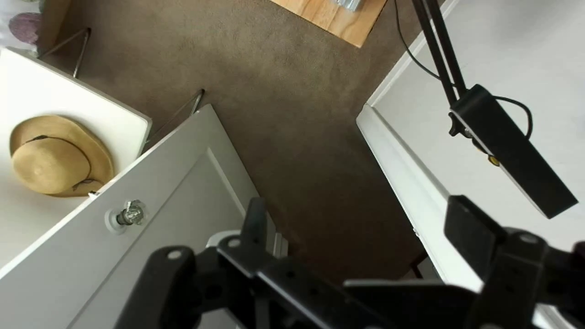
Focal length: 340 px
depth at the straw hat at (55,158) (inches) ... 40.7
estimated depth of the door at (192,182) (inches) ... 42.4
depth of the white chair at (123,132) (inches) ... 43.1
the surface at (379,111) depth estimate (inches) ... 54.6
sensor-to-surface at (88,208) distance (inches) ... 24.0
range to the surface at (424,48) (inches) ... 52.2
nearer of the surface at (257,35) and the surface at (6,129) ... surface at (6,129)
